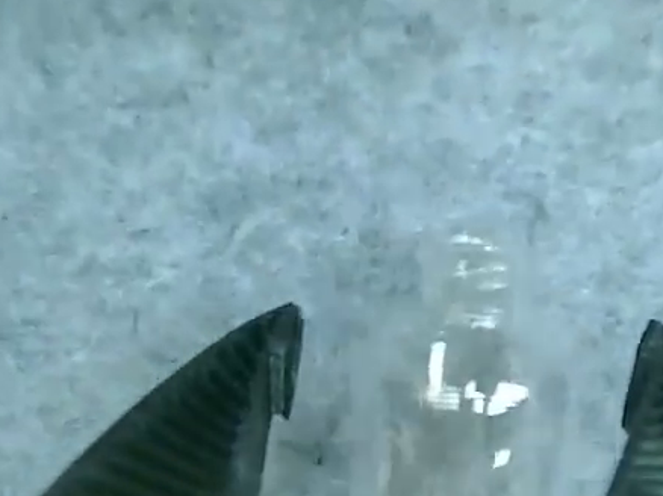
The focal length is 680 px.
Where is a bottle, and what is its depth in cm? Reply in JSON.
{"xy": [465, 421], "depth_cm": 15.1}
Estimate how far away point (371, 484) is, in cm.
15.6
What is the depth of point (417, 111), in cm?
13.0
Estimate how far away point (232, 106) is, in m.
0.13
